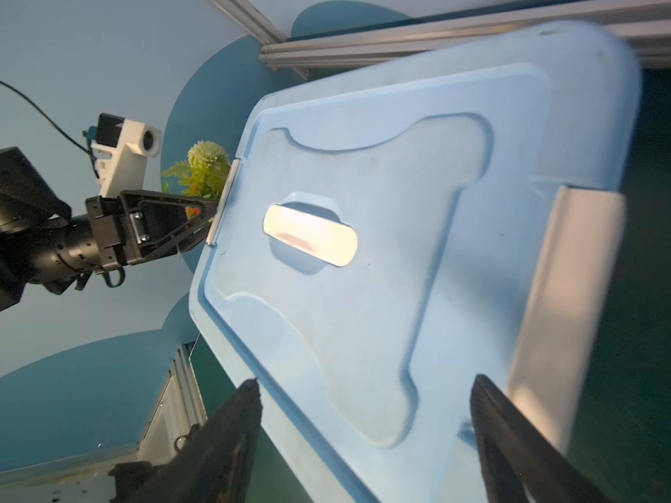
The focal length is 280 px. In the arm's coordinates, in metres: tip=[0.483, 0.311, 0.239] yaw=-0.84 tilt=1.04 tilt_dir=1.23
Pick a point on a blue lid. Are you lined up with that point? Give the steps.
Blue lid: at (422, 152)
Where the gripper would land if lowered straight down: (422, 383)
Gap right in the picture: about 0.015 m
Gap up in the picture: about 0.106 m
Picture right, in the arm's axes = (cos(yaw), sin(yaw)) = (cos(-0.84), sin(-0.84)) = (0.667, -0.745)
Picture up, in the arm's axes = (-sin(yaw), cos(yaw)) = (0.745, 0.667)
Move = gap right * picture right + gap up * picture up = 0.015 * (0.667, -0.745) + 0.106 * (0.745, 0.667) = (0.089, 0.060) m
New position = tip + move = (0.483, 0.311) + (0.089, 0.060) = (0.572, 0.371) m
Length of the move = sqrt(0.089^2 + 0.060^2) = 0.107 m
Lined up (within 0.02 m)? 0.107 >= 0.02, so no
